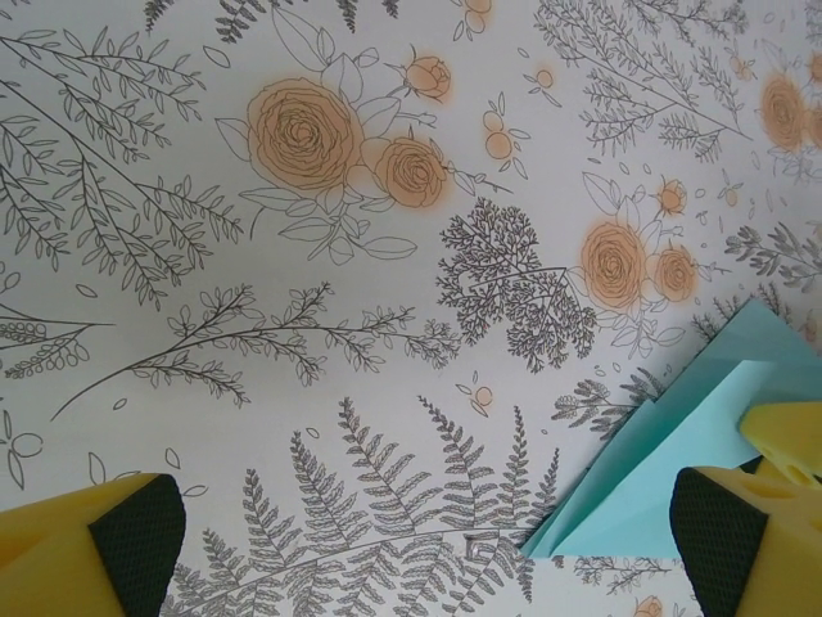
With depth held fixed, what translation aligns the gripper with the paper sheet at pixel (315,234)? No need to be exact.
left: 4 cm, up: 2 cm

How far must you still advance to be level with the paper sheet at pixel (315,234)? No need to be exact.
10 cm

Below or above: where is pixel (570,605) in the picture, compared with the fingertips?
below

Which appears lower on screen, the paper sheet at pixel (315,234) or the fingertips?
the fingertips

